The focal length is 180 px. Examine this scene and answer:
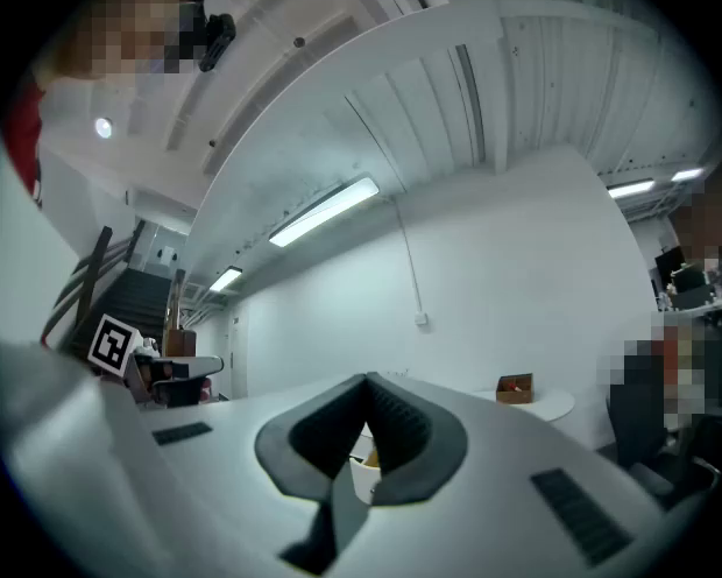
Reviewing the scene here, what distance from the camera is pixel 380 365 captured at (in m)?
1.440

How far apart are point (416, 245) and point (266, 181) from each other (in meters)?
1.531

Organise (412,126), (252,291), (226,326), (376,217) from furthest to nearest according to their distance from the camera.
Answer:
(226,326) > (252,291) > (376,217) > (412,126)

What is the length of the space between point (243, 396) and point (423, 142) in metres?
4.472

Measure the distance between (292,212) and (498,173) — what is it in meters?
2.149

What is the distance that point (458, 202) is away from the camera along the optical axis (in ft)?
4.456

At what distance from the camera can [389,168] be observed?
1413mm

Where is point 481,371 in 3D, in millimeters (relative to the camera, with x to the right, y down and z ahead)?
(837, 577, 1015)

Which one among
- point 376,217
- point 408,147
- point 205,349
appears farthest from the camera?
point 205,349

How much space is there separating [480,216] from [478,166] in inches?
24.15

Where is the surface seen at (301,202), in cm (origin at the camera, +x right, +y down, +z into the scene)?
(-64.4, -92.7, 170.7)

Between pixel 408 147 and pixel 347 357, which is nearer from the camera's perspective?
pixel 408 147

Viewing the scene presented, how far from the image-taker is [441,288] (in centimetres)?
130.4

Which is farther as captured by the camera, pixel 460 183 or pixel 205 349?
pixel 205 349

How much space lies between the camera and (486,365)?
100.9 cm

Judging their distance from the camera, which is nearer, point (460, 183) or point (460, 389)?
point (460, 389)

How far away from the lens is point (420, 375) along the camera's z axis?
1.240 m

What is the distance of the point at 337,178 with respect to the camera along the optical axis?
1.488 meters

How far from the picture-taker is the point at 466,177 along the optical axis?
1352 millimetres

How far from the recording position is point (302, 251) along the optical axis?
245.2 centimetres

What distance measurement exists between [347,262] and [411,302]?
851mm

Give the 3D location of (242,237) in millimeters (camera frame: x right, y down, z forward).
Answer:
(-1637, -712, 2110)

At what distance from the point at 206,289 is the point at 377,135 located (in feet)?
13.428
